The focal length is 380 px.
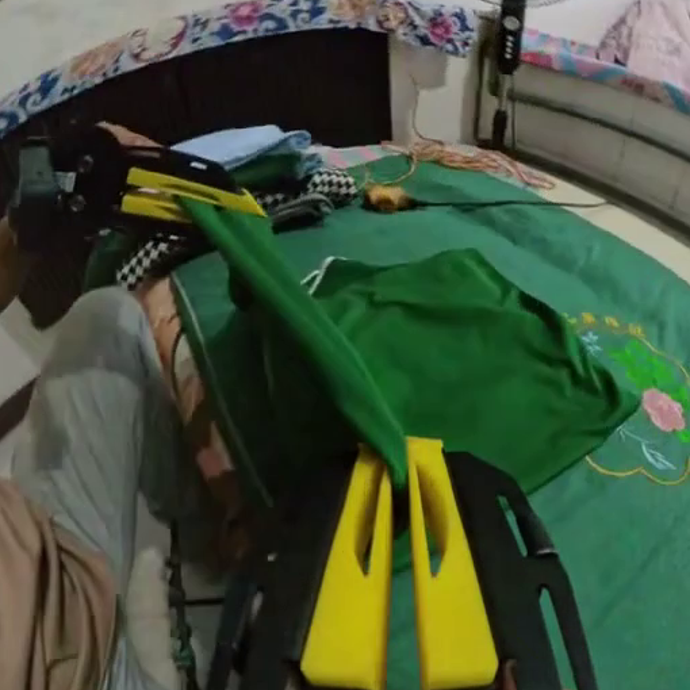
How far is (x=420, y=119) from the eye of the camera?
158.7 centimetres

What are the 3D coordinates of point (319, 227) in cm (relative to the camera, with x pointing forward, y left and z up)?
(88.7, 6.1, 27.2)

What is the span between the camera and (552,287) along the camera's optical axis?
0.62 m

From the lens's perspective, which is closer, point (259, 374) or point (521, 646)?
point (521, 646)

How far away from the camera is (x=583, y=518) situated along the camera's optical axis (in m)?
0.32

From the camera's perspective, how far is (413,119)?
1553 millimetres

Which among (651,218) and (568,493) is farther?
(651,218)

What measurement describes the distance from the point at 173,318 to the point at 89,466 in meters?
0.31

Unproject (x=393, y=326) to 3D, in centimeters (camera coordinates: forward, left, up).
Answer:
(53.9, -6.7, 2.7)

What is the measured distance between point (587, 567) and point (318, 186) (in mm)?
895

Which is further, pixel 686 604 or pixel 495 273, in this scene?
pixel 495 273

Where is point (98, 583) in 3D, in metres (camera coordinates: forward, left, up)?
(0.387, 0.351, -0.287)

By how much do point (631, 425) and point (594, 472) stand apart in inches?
4.18

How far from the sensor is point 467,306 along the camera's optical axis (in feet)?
1.79

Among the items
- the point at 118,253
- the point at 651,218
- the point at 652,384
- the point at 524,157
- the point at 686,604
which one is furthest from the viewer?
the point at 524,157

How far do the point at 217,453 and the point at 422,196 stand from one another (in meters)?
0.81

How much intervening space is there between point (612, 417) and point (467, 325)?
23.6 cm

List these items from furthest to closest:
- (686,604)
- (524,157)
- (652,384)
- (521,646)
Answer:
1. (524,157)
2. (652,384)
3. (686,604)
4. (521,646)

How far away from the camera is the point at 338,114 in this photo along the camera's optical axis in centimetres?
134.1

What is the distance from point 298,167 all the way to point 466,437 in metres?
0.67

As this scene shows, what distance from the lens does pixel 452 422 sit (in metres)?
0.42

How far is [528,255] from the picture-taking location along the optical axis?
719 mm

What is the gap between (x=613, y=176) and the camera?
128.1cm
